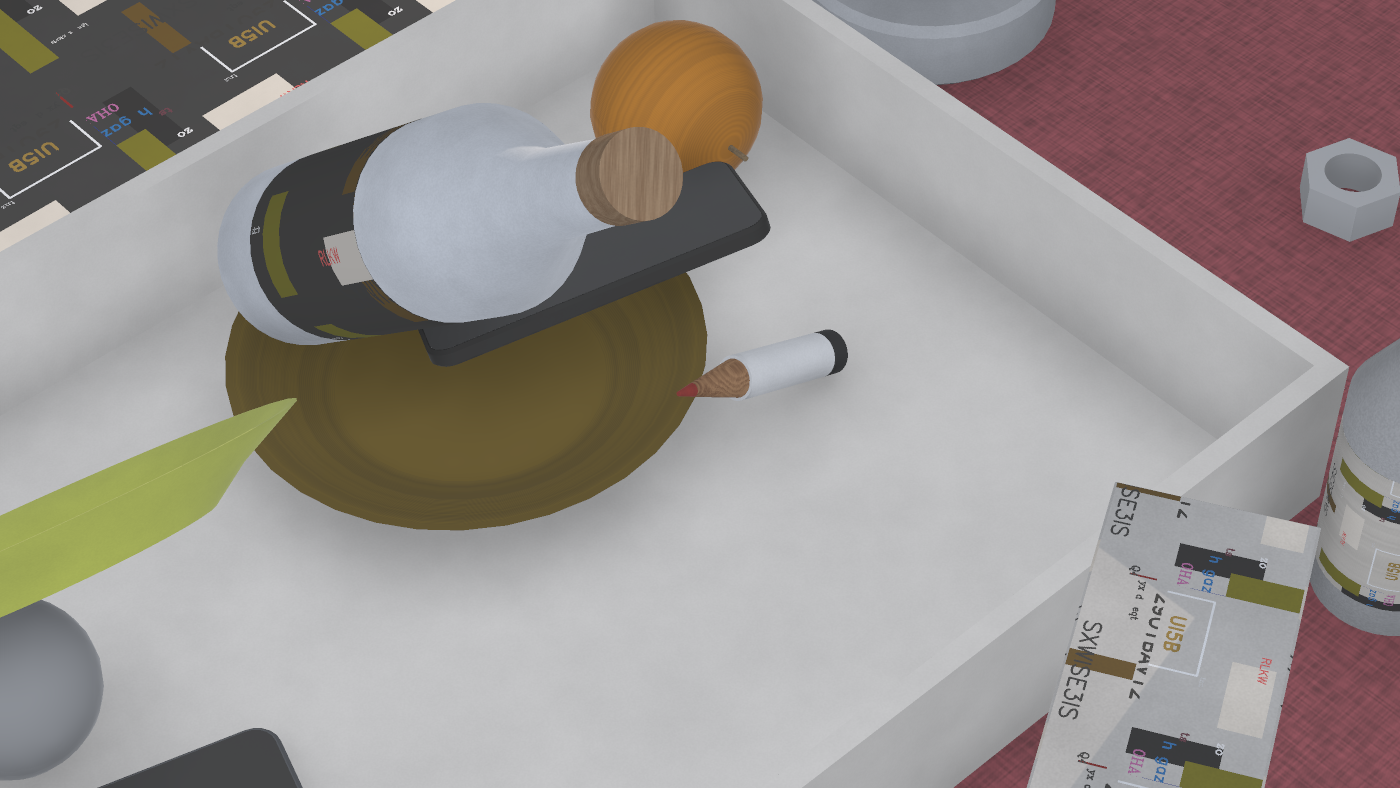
> hey which is further back, the nut at (1354, 174) or the spot at (413, 172)
the nut at (1354, 174)
> Estimate depth: the bottle at (432, 223). Give it in m. A rough figure will do.
0.93 m
> What is the distance between the camera and the marker at (772, 367)? Give it in m. A rough figure will do.
1.07 m
> distance camera the spot at (84, 633)
Give it in m. A rough figure will do.
0.97 m
> Is the spot at (214, 119) nearer the camera than the spot at (961, 260) is?
nope
> I want to know how far the spot at (38, 514) is from the camera. Give it in m. A rough figure will do.
1.01 m
> Checking: how far is the nut at (1354, 174) from the bottle at (432, 223)? Give it in m. A rough figure will do.
0.46 m
> Find out if the spot at (610, 55) is farther than 3 m from the camera
nope
